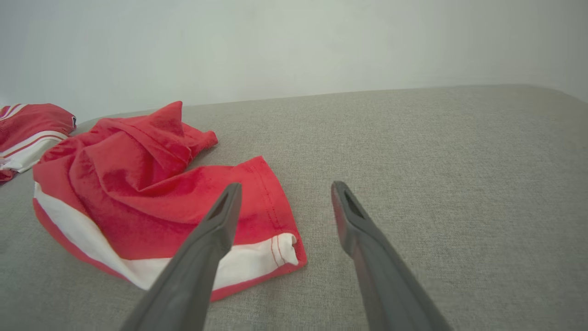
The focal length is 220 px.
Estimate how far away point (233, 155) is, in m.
0.277
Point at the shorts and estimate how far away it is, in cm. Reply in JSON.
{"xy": [138, 193], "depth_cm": 18.6}
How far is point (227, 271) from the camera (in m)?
0.158
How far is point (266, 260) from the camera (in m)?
0.156
